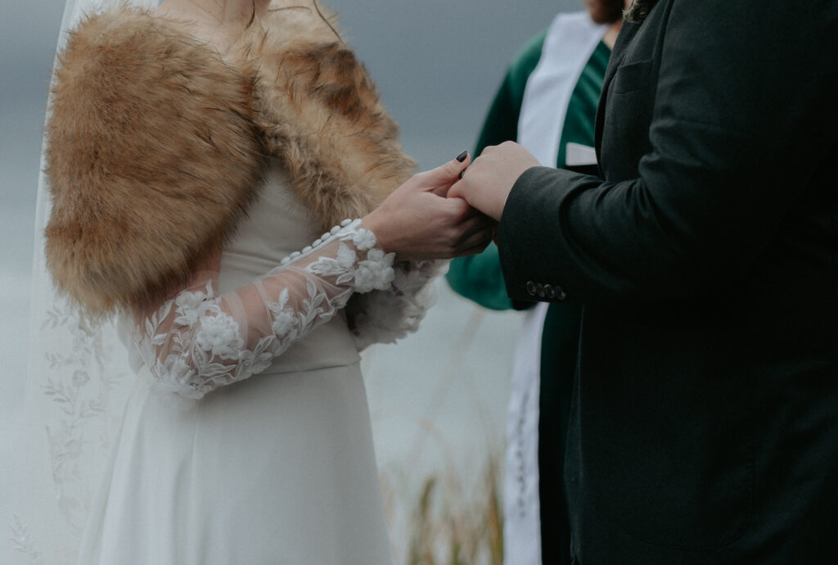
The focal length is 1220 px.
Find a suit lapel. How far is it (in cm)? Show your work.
Location: (609, 76)
Opposite edges: (601, 175), (628, 23)
Size in pixels = √((628 − 601)² + (175 − 23)²) = 154 px
Actual size ≈ 15.6 cm
Depth = focal length × actual size ÷ size in pixels = 1220 × 15.6 ÷ 154 = 123.6 cm
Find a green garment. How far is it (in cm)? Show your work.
Location: (560, 318)
Opposite edges: (538, 37), (547, 561)
Size in pixels = √((547 − 538)² + (561 − 37)²) = 524 px
Actual size ≈ 76.2 cm
Depth = focal length × actual size ÷ size in pixels = 1220 × 76.2 ÷ 524 = 177.4 cm
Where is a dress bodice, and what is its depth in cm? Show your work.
Location: (267, 253)
Opposite edges: (267, 171), (318, 367)
Size in pixels = √((318 − 267)² + (367 − 171)²) = 203 px
Actual size ≈ 23.6 cm
Depth = focal length × actual size ÷ size in pixels = 1220 × 23.6 ÷ 203 = 141.8 cm
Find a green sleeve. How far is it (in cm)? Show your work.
Location: (493, 133)
Opposite edges: (474, 301), (531, 39)
Size in pixels = √((531 − 474)² + (301 − 39)²) = 268 px
Actual size ≈ 41.1 cm
Depth = focal length × actual size ÷ size in pixels = 1220 × 41.1 ÷ 268 = 187.1 cm
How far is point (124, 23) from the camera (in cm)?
136.3
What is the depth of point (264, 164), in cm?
139.1
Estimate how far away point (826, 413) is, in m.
1.115
